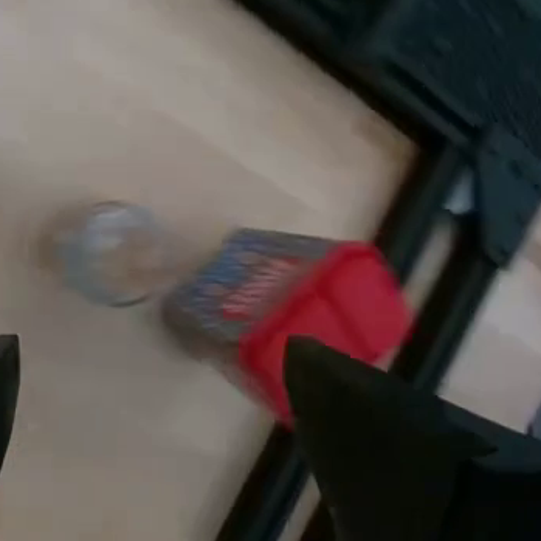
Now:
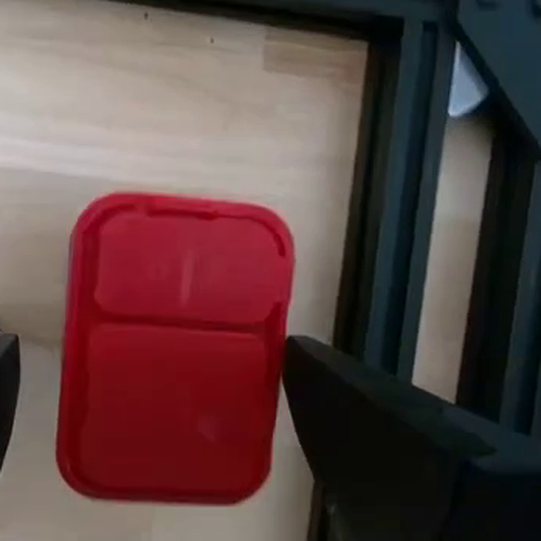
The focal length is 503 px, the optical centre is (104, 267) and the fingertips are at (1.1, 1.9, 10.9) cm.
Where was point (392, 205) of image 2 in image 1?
[399, 259]
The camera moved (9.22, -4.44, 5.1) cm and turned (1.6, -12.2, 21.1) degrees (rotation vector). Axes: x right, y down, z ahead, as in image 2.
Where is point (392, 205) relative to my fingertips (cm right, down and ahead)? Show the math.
In image 1: (399, 259)
Lens distortion: small
Corrected for the turn = (399, 259) rotated by (-1.6, 12.2, -21.1) degrees = (537, 128)
Shift in x = 537 - 392 = 145 px
Pixels from centre = 537 - 104 = 433 px
Depth = (focal length * move right - pixels from centre * move ahead) / shift = (503 * 9.22 - 433 * 5.1) / 145 = (4637.66 - 2208.3) / 145 = 2429.36 / 145 = 16.8 cm
Right of the camera = (x - centre x) * depth / focal length = (392 - 104) * 16.8 / 503 = 9.6 cm
Down from the camera = (y - centre y) * depth / focal length = (205 - 267) * 16.8 / 503 = -2.1 cm
From the fingertips = (right, down, depth) - fingertips = (9.6, -2.1, 16.8) - (1.1, 1.9, 10.9) = (8.5, -4.0, 5.9) cm
Between the fingers? no
